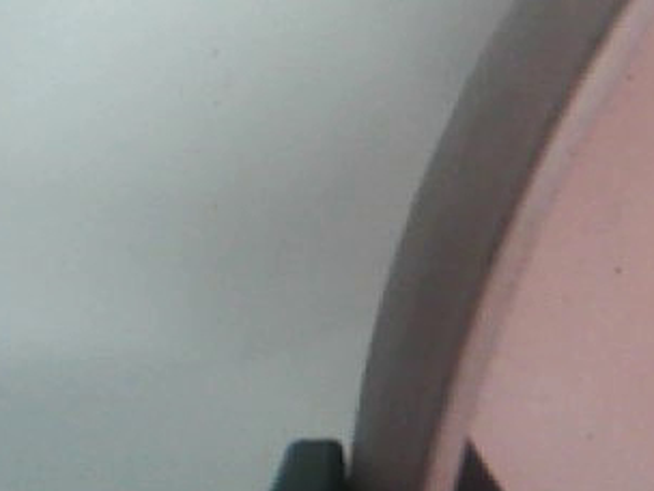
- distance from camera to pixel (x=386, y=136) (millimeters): 215
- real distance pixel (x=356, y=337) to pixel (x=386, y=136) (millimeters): 44
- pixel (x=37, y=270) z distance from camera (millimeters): 190
